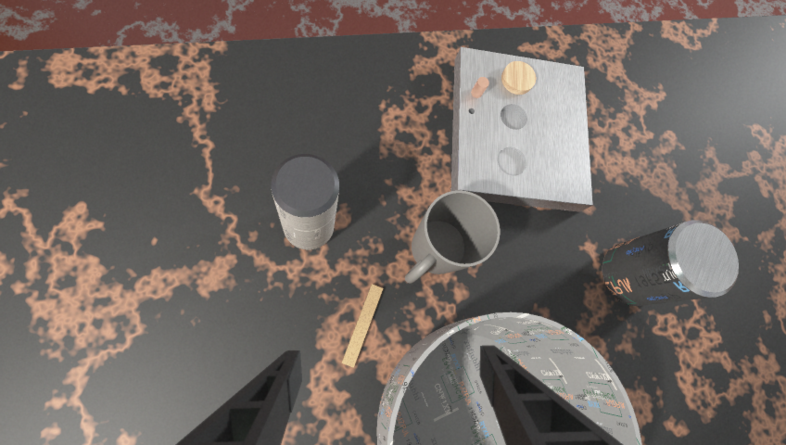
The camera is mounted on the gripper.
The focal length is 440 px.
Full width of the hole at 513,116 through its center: 33 mm
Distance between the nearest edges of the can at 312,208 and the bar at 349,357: 65 mm
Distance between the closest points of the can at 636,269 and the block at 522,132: 54 mm
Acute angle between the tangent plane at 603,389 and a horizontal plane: 89°
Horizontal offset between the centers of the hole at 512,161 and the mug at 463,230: 128 mm
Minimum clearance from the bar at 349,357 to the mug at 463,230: 30 mm
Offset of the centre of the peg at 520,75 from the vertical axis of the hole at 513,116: 50 mm
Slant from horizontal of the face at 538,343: 85°
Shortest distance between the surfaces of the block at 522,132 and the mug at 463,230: 30 mm
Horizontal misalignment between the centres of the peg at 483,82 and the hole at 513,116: 52 mm
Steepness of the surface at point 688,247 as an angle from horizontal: 0°
